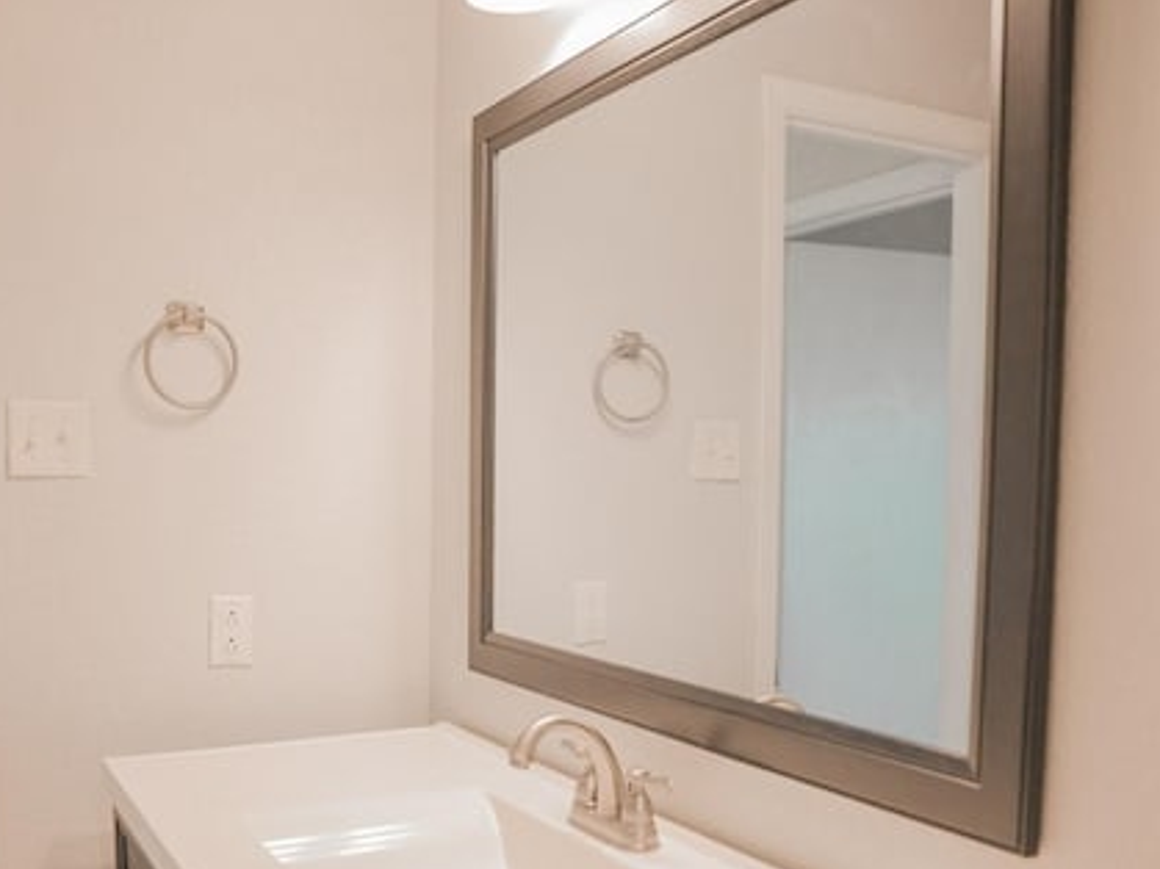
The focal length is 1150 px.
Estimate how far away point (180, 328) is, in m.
1.74
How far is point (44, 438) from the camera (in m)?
1.67
